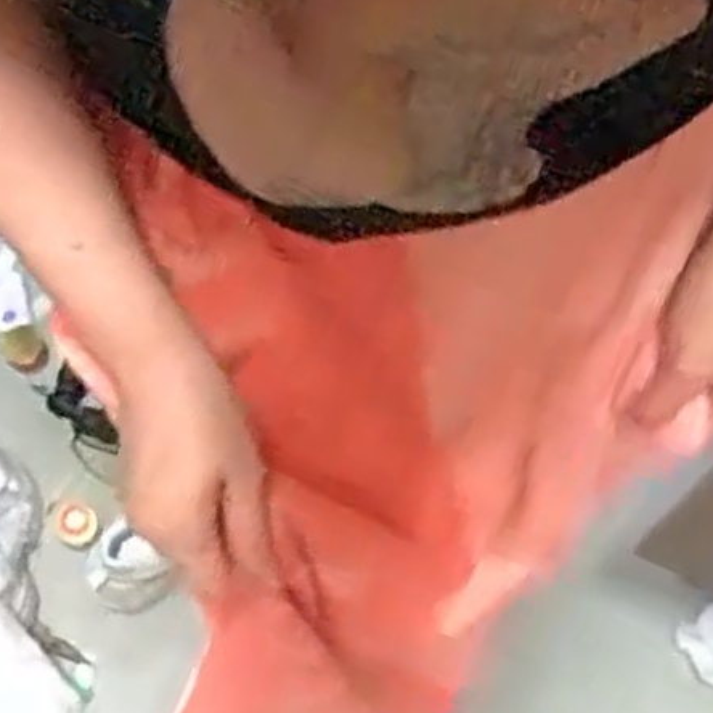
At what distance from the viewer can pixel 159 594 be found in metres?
1.273

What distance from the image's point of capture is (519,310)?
2.042 feet

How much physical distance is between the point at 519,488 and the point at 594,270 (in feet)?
0.516

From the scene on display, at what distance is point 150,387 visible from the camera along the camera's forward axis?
525 mm

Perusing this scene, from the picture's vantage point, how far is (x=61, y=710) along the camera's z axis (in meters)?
1.190

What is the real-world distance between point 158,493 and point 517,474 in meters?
0.246

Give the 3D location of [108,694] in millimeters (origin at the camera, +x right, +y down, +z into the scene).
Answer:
(-281, 384, 1267)

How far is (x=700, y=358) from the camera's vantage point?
1.838 feet

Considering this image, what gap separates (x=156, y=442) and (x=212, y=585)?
74 millimetres

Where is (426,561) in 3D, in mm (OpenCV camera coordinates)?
(41, 122, 680)

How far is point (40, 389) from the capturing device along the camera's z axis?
4.487 feet

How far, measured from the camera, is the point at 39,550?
1286 mm

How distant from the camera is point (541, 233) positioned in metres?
0.601

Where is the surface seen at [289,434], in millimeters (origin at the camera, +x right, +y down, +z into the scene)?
(-38, 44, 646)

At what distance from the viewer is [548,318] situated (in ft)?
2.027
